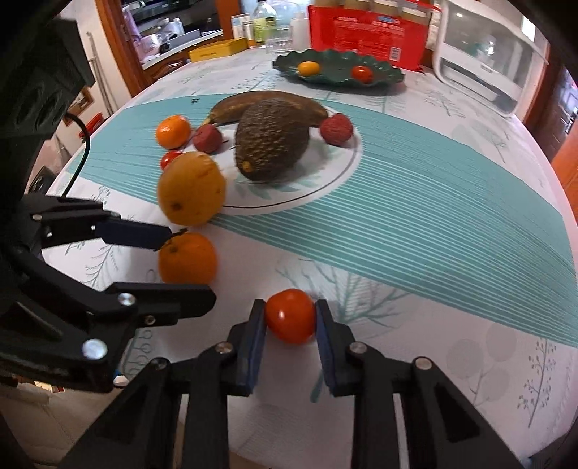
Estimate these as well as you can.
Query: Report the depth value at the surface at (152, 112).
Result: about 305mm
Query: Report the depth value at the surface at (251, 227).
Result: about 161mm
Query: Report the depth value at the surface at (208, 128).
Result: about 187mm
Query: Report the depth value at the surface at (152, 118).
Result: about 286mm
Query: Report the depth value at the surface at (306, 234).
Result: about 155mm
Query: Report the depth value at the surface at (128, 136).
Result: about 272mm
